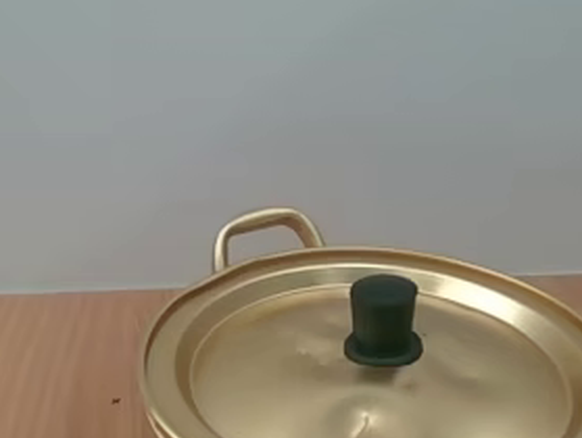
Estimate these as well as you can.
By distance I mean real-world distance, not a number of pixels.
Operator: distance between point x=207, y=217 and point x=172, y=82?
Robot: 8.2 centimeters
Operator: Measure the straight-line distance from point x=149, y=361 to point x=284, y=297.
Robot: Just about 7.5 centimeters.
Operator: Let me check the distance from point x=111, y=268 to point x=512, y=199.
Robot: Approximately 24.4 centimeters.
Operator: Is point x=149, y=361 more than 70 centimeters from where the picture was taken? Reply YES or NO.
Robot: NO
